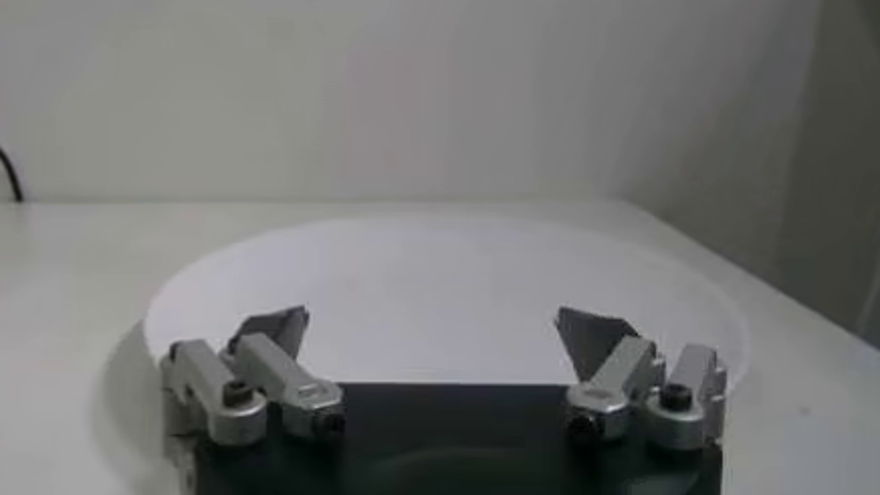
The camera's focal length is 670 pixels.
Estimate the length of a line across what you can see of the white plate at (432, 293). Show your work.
Real size ~ 30.8 cm
Edge pixels: (158, 294), (731, 303)
Apparent size = sqrt((731 - 158)**2 + (303 - 294)**2) = 573 px
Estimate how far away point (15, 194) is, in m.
0.686
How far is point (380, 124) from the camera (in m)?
0.709
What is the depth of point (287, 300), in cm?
40.7
